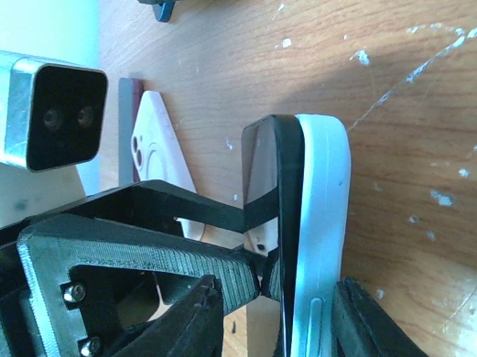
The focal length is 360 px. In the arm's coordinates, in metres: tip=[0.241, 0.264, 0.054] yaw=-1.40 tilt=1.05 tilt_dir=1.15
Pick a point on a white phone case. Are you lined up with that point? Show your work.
White phone case: at (157, 160)
Going straight down, the gripper lands at: (283, 288)
Error right in the picture ~ -0.214 m
Error up in the picture ~ 0.044 m
Picture right, in the arm's axes = (cos(yaw), sin(yaw)) = (cos(-1.40), sin(-1.40)) = (0.170, -0.985)
Picture up, in the arm's axes = (-sin(yaw), cos(yaw)) = (0.985, 0.170)
Move = error right * picture right + error up * picture up = -0.214 * (0.170, -0.985) + 0.044 * (0.985, 0.170) = (0.007, 0.218) m
Target = tip + move = (0.241, 0.264) + (0.007, 0.218) = (0.248, 0.482) m
Length of the move = sqrt(0.007**2 + 0.218**2) = 0.218 m
Lined up (within 0.02 m)? 0.218 >= 0.02, so no
